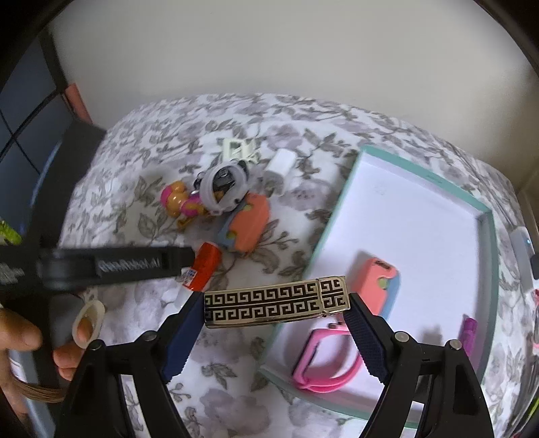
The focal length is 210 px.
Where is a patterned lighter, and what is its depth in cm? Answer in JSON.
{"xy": [276, 303], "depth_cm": 10.5}
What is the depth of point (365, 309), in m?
0.09
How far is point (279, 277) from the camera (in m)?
0.20
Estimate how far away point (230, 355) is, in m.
0.17
